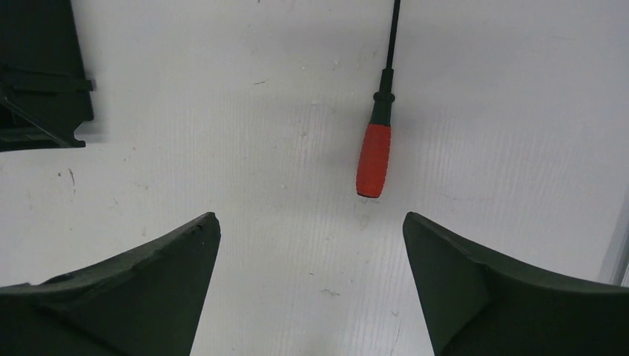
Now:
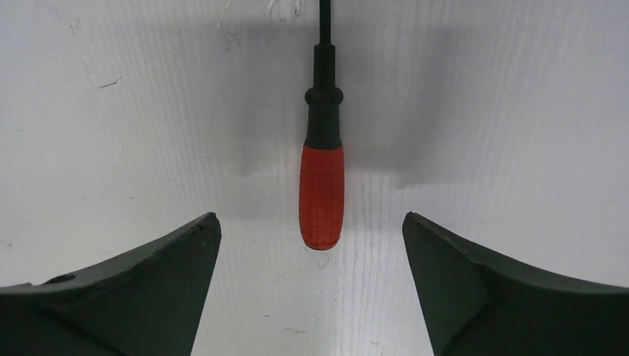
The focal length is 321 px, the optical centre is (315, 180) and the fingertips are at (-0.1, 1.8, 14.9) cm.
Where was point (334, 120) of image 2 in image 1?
[388, 111]
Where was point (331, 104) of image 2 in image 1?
[388, 102]
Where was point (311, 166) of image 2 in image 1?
[371, 135]
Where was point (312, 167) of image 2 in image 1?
[371, 136]
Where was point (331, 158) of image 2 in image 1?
[384, 131]
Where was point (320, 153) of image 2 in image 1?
[378, 127]
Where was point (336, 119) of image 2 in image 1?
[389, 111]
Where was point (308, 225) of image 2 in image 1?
[362, 175]
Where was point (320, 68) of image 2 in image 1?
[384, 81]
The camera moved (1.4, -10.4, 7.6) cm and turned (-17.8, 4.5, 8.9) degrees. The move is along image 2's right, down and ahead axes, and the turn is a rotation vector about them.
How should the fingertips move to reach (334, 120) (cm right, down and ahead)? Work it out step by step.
Match in image 1: (388, 111)
Lens distortion: small
Without the rotation = (388, 111) rotated by (17.8, -4.5, -8.9) degrees = (348, -13)
Disparity in y = -13 - 120 = -133 px
Pixels from centre = -13 - 180 = -193 px
Depth = (focal length · move down - pixels from centre · move ahead) / disparity = (321 · (-10.4) - (-193) · 7.6) / (-133) = (-3338.4 - (-1466.8)) / (-133) = -1871.6 / (-133) = 14.1 cm
Right of the camera = (x - centre x) · depth / focal length = (334 - 315) · 14.1 / 321 = 0.8 cm
Down from the camera = (y - centre y) · depth / focal length = (120 - 180) · 14.1 / 321 = -2.6 cm
From the fingertips = (right, down, depth) - fingertips = (0.8, -2.6, 14.1) - (-0.1, 1.8, 14.9) = (0.9, -4.4, -0.8) cm
Between the fingers? no
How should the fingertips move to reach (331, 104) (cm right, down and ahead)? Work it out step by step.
Match in image 1: (388, 102)
Lens distortion: small
Without the rotation = (388, 102) rotated by (17.8, -4.5, -8.9) degrees = (347, -24)
Disparity in y = -24 - 104 = -128 px
Pixels from centre = -24 - 180 = -204 px
Depth = (focal length · move down - pixels from centre · move ahead) / disparity = (321 · (-10.4) - (-204) · 7.6) / (-128) = (-3338.4 - (-1550.4)) / (-128) = -1788 / (-128) = 14.0 cm
Right of the camera = (x - centre x) · depth / focal length = (331 - 315) · 14.0 / 321 = 0.7 cm
Down from the camera = (y - centre y) · depth / focal length = (104 - 180) · 14.0 / 321 = -3.3 cm
From the fingertips = (right, down, depth) - fingertips = (0.7, -3.3, 14.0) - (-0.1, 1.8, 14.9) = (0.8, -5.1, -0.9) cm
Between the fingers? no
